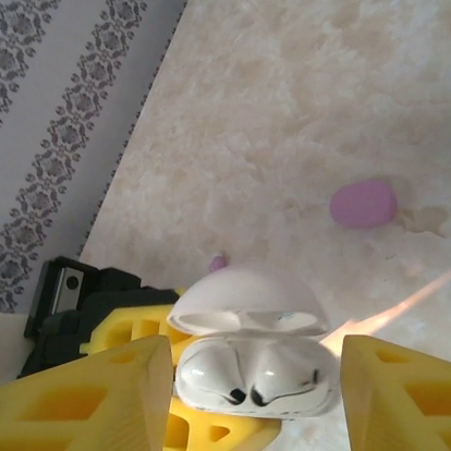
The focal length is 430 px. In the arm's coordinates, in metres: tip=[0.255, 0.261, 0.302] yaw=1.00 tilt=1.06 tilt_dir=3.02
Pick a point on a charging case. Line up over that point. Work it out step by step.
Charging case: pixel (250, 312)
Going straight down, the gripper lands at: (325, 364)
Error right in the picture ≈ -0.012 m
Error up in the picture ≈ 0.013 m
Picture right, in the arm's axes = (cos(yaw), sin(yaw)) = (cos(1.00), sin(1.00)) = (0.540, 0.841)
Picture up, in the arm's axes = (-sin(yaw), cos(yaw)) = (-0.841, 0.540)
Move = error right × picture right + error up × picture up = -0.012 × (0.540, 0.841) + 0.013 × (-0.841, 0.540) = (-0.017, -0.003) m
New position = tip + move = (0.255, 0.261) + (-0.017, -0.003) = (0.238, 0.258) m
Distance to move = √((-0.017)² + (-0.003)²) = 0.017 m
Lined up before moving (within 0.02 m)? 0.017 < 0.02, so yes
